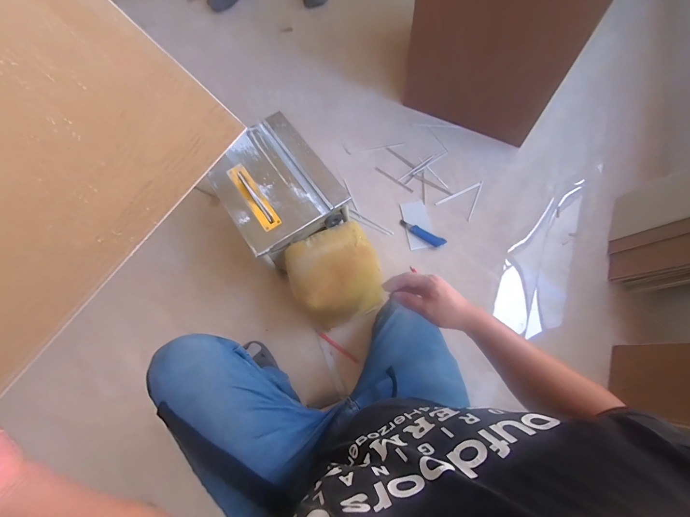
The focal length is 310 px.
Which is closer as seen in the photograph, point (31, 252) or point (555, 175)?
point (31, 252)

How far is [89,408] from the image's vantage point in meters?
0.953

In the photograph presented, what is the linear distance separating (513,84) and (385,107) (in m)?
0.515

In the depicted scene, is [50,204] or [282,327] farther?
[282,327]

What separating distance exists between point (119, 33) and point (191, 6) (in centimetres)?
216.8

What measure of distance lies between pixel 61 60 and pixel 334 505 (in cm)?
36.8

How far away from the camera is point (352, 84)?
4.557 feet

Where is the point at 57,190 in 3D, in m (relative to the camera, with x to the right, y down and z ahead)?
(-0.207, -0.049, 0.221)

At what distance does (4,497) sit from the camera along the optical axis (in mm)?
353

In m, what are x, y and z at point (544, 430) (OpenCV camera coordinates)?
(0.179, 0.154, 0.275)

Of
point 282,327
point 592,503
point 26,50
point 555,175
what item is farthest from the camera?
point 555,175

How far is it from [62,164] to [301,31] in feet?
5.525

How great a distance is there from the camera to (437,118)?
1.277m

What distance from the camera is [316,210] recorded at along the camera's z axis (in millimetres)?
826

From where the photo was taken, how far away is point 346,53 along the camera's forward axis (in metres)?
1.378

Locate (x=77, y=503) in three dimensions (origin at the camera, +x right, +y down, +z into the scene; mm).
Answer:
(-321, 294, 369)

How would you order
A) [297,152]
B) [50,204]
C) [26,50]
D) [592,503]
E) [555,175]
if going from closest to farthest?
[26,50]
[592,503]
[50,204]
[297,152]
[555,175]

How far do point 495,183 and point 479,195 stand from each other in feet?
0.396

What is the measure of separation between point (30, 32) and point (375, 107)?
1.355m

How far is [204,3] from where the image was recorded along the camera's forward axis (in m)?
1.760

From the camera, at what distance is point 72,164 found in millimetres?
215

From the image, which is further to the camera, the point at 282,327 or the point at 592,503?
the point at 282,327

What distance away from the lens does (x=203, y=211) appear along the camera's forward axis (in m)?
1.175
